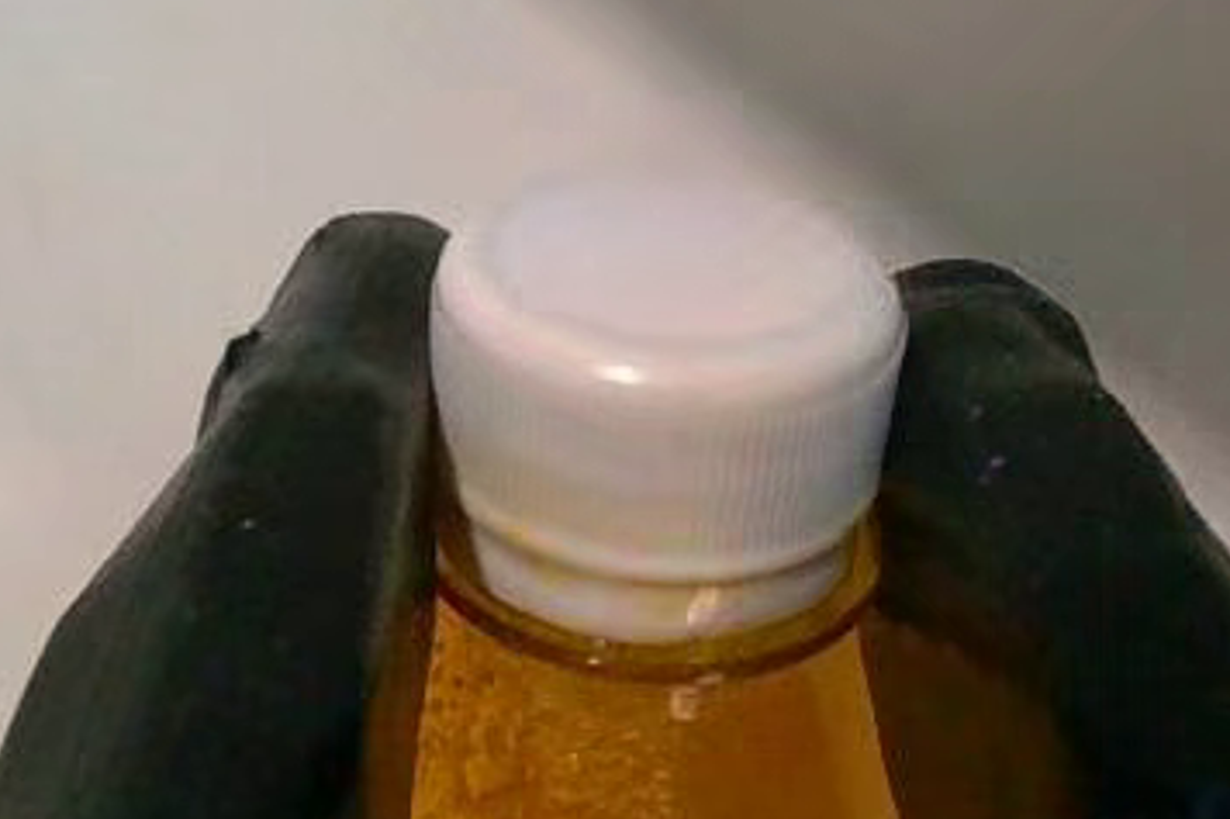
Not the length, the width: how wide is the white cap at pixel (665, 350) in cm? Roughly is fine.
2 cm

How far from the camera would you say the white cap at pixel (665, 350) is?
[a] 7 cm [b] 38 cm [c] 22 cm [d] 12 cm
a

